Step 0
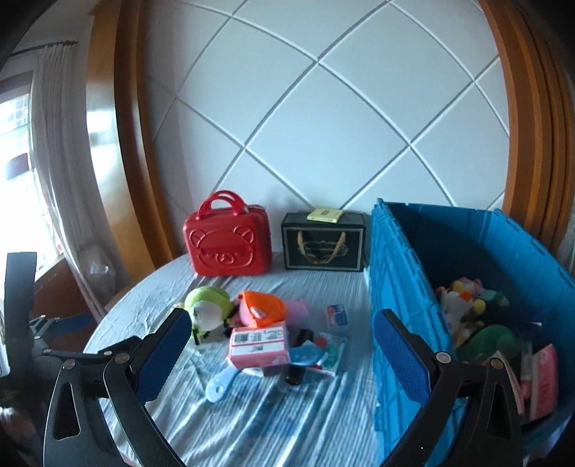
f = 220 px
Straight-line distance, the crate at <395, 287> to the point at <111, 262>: 68.4 inches.
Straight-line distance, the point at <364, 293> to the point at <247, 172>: 23.9 inches.
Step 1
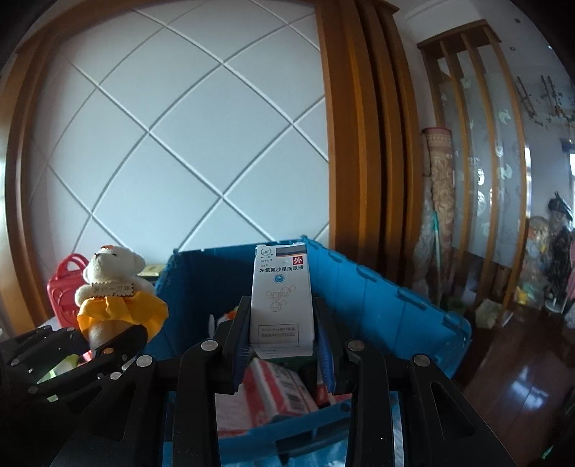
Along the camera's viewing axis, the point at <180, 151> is 29.1 inches out.
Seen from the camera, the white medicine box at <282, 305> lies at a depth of 4.3 inches.
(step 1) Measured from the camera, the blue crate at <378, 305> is 14.3 inches away.
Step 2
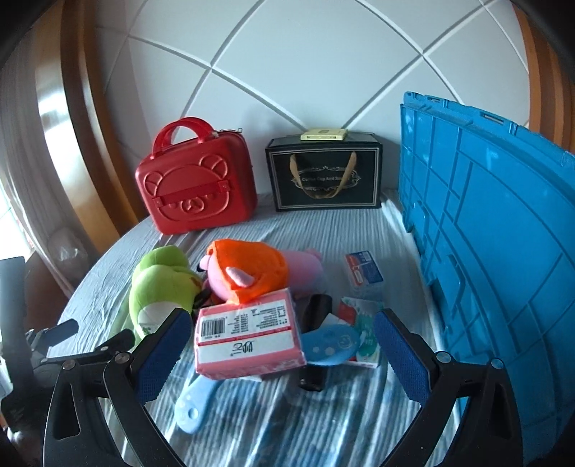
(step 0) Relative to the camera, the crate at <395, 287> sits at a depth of 11.0 inches.
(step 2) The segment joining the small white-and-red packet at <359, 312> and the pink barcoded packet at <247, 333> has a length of 7.1 inches.
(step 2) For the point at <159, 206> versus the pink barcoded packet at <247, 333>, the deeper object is the point at <159, 206>.
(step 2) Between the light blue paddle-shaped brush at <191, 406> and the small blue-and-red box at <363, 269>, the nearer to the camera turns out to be the light blue paddle-shaped brush.
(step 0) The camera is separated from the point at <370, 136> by 25.2 inches.
